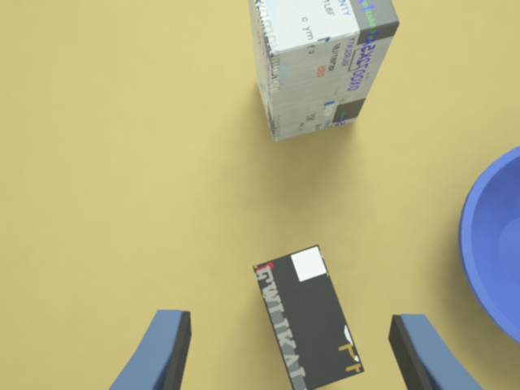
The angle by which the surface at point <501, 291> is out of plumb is 54°.
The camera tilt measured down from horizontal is 77°.
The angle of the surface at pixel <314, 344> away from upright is 90°.
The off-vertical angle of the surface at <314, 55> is 0°.
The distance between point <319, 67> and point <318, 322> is 0.107 m.
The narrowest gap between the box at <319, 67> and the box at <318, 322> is 0.075 m.
